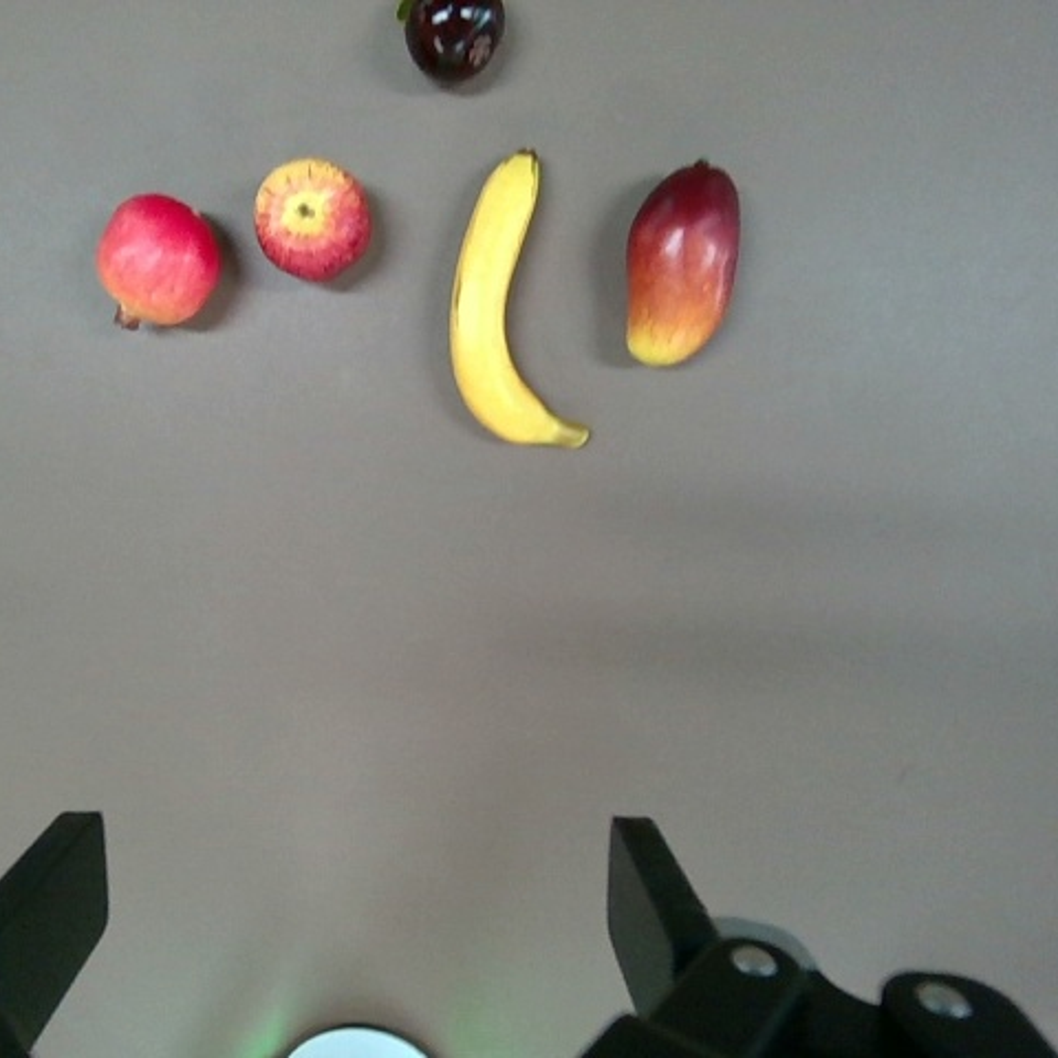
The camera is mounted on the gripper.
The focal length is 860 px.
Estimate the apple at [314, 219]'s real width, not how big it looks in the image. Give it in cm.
~7.1 cm.
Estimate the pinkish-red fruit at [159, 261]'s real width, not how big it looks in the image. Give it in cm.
~7.6 cm.
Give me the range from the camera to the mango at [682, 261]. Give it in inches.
~20.1 in.
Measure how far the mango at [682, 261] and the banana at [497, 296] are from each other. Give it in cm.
~11.4 cm.
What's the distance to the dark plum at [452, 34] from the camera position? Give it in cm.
~50.5 cm.
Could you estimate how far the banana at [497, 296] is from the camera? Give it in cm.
~54.3 cm.
